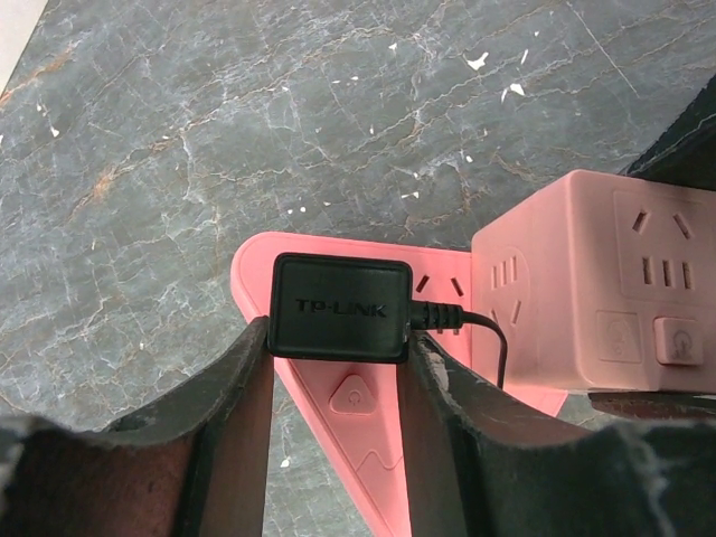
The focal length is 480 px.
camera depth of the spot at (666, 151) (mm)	129
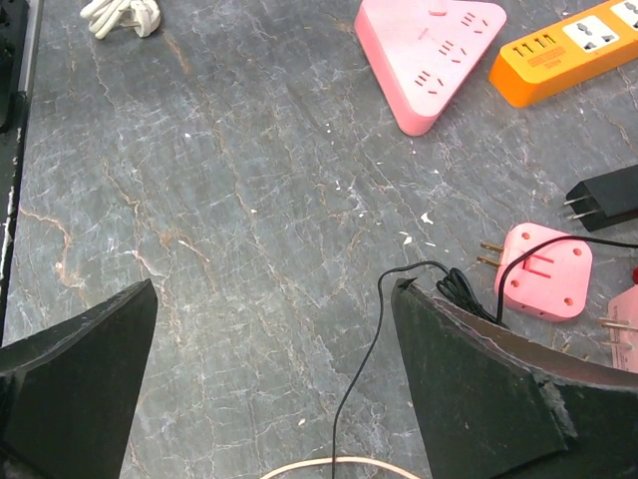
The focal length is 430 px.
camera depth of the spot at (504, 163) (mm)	379
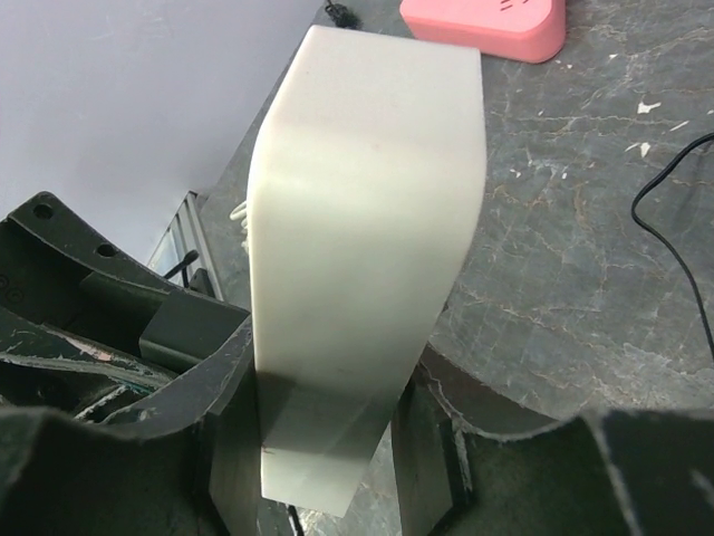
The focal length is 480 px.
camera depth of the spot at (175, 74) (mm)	684
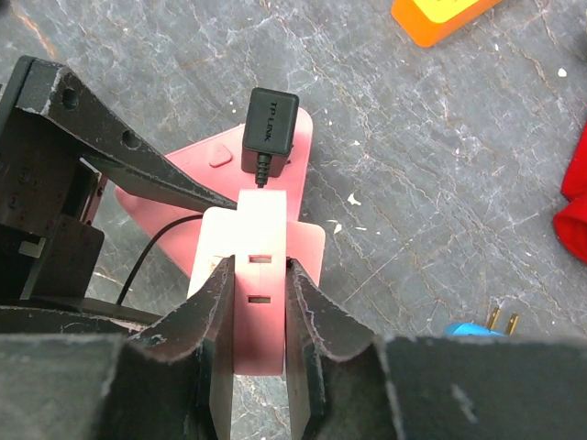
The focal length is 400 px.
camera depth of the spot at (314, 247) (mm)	196
